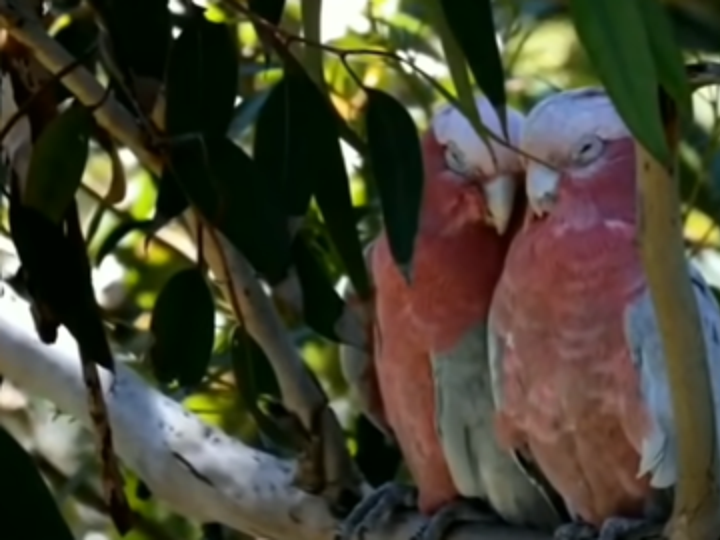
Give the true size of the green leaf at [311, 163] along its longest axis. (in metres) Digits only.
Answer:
0.10
